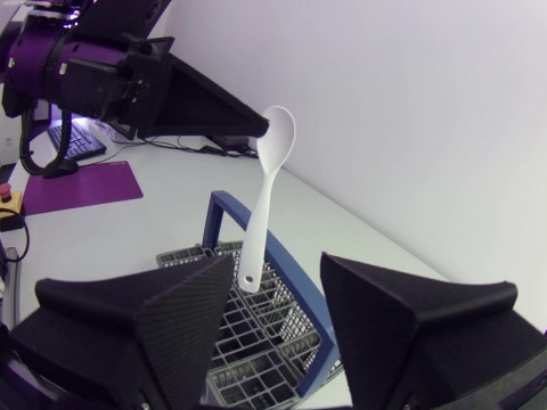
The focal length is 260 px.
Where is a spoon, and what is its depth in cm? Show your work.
Pixel: (276, 141)
Edges: (240, 287), (283, 107)
Size in pixels = √((283 - 240)² + (287 - 107)²) = 185 px
True size ≈ 12.6 cm
Depth = focal length × true size / size in pixels = 260 × 12.6 / 185 = 17.7 cm
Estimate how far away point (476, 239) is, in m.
0.527
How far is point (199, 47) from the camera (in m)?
1.467
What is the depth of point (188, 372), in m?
0.072
